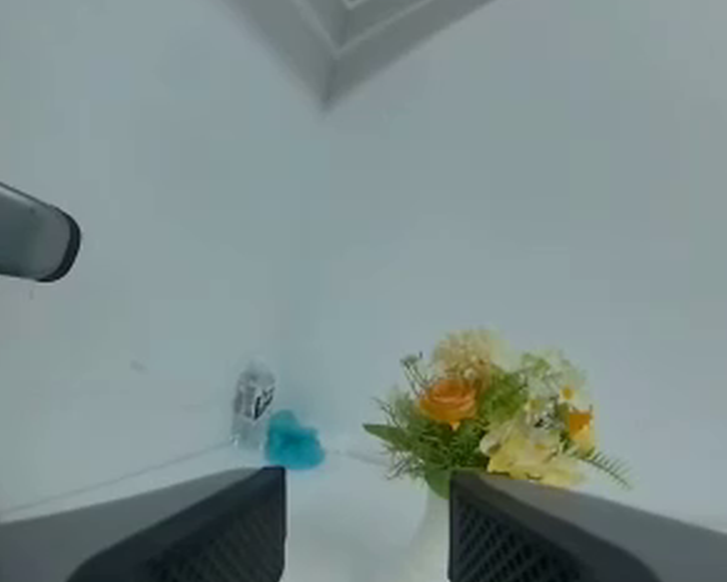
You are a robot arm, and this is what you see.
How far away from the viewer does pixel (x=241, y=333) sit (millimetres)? I'd say 724 mm.
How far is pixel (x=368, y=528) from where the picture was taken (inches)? It's roughly 19.7 in from the lens.
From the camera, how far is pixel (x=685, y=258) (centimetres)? Around 55.1 cm.
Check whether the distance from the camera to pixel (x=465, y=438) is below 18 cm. No
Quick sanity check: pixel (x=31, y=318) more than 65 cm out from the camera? No
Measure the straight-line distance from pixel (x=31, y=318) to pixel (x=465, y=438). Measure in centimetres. They're about 49.0 cm apart.
